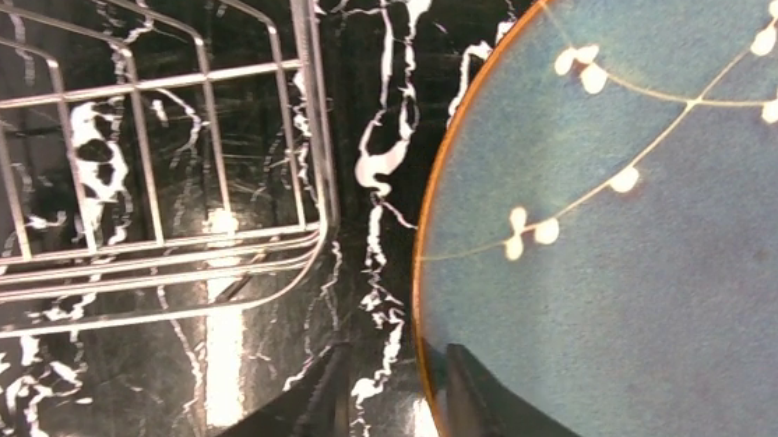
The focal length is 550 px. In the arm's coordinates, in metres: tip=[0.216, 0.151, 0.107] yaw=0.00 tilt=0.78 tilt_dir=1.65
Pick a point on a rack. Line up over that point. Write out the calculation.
Rack: at (144, 246)
Where the gripper would land: (416, 308)
Error right in the picture ≈ -0.125 m
Error up in the picture ≈ 0.029 m
Picture right, in the arm's axes = (cos(yaw), sin(yaw)) = (cos(0.00), sin(0.00)) = (1.000, 0.000)
Picture up, in the arm's axes = (-sin(yaw), cos(yaw)) = (0.000, 1.000)
Move = error right × picture right + error up × picture up = -0.125 × (1.000, 0.000) + 0.029 × (0.000, 1.000) = (-0.125, 0.029) m
New position = tip + move = (0.216, 0.151) + (-0.125, 0.029) = (0.091, 0.180) m
Distance to move = √((-0.125)² + 0.029²) = 0.128 m
Lined up before moving (within 0.02 m)? 0.128 ≥ 0.02, so no
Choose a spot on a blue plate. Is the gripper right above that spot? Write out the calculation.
Blue plate: at (632, 242)
Where the gripper would land: (416, 308)
Error right in the picture ≈ 0.072 m
Error up in the picture ≈ 0.031 m
Picture right, in the arm's axes = (cos(yaw), sin(yaw)) = (cos(0.00), sin(0.00)) = (1.000, 0.000)
Picture up, in the arm's axes = (-sin(yaw), cos(yaw)) = (0.000, 1.000)
Move = error right × picture right + error up × picture up = 0.072 × (1.000, 0.000) + 0.031 × (0.000, 1.000) = (0.072, 0.031) m
New position = tip + move = (0.216, 0.151) + (0.072, 0.031) = (0.288, 0.182) m
Distance to move = √(0.072² + 0.031²) = 0.078 m
Lined up (within 0.02 m)? 0.078 ≥ 0.02, so no
